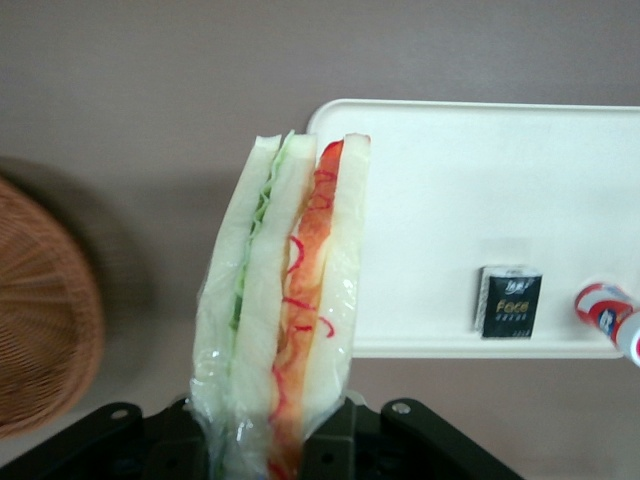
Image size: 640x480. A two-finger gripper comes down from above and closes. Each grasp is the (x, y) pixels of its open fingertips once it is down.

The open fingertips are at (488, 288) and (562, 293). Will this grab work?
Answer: No

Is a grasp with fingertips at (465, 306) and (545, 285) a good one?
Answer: Yes

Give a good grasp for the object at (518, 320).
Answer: [[464, 302], [542, 301]]

